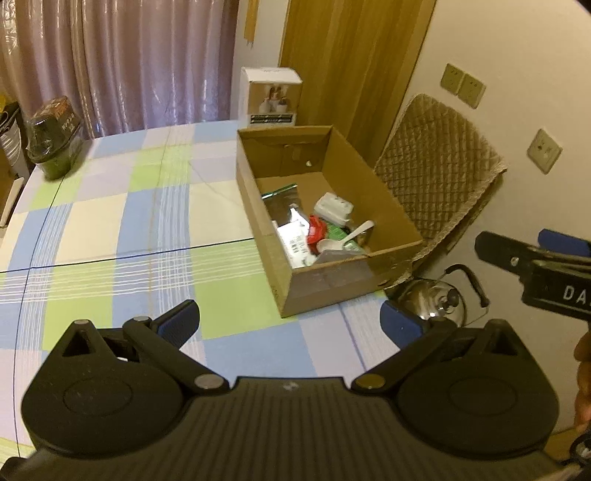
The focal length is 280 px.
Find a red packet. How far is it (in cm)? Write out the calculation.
Position in the image: (318, 228)
Endpoints: (314, 255), (319, 217)
Size in pixels = sqrt((319 - 314)^2 + (255 - 217)^2) = 38 px
Real size ≈ 6.2 cm
Distance = focal length * real size / size in pixels = 280 * 6.2 / 38 = 45.7 cm
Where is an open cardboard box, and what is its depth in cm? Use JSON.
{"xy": [384, 222], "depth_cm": 46.1}
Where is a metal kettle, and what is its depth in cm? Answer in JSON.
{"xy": [440, 300], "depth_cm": 64.8}
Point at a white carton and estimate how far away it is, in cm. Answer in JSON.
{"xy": [272, 98], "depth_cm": 60.6}
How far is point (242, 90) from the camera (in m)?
0.640
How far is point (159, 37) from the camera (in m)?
1.055
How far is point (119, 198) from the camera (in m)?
0.512
